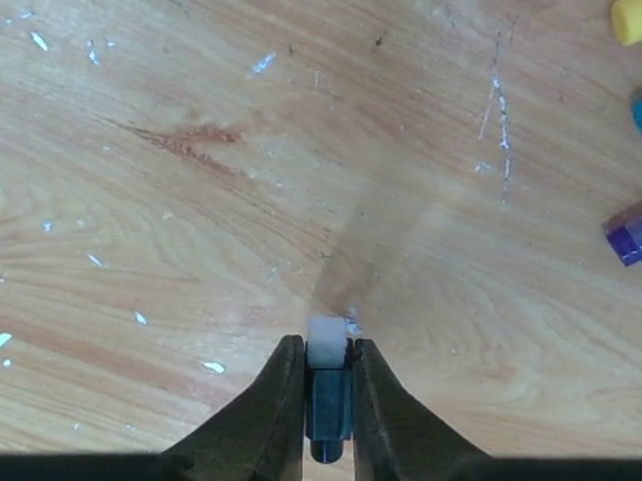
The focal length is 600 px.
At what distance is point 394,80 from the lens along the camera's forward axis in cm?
13.0

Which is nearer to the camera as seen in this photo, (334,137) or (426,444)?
(426,444)

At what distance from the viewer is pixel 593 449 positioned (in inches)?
7.73

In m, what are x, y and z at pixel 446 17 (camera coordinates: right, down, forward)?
(0.025, -0.045, 0.123)

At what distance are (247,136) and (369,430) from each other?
2.92 inches

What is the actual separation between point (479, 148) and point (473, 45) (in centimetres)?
2.4

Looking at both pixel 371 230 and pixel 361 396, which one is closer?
pixel 361 396

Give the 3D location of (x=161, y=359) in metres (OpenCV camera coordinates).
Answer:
(-0.047, 0.035, 0.175)

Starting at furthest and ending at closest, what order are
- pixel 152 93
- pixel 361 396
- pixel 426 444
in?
1. pixel 152 93
2. pixel 361 396
3. pixel 426 444

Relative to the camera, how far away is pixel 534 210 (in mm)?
147

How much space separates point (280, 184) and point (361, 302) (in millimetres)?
41

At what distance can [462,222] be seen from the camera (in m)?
0.149

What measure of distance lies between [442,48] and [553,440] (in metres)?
0.136

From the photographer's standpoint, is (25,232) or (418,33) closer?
(418,33)

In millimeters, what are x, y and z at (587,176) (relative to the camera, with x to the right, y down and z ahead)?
(63, -15, 142)

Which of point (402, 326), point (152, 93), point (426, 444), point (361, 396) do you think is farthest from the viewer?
point (402, 326)

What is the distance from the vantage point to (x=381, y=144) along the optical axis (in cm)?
13.8

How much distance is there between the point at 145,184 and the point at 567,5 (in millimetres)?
100

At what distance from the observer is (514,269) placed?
0.156 meters

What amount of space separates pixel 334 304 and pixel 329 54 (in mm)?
67

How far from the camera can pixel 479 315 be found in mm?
165

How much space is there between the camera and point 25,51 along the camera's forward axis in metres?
0.127

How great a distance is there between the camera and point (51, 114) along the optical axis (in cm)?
13.5
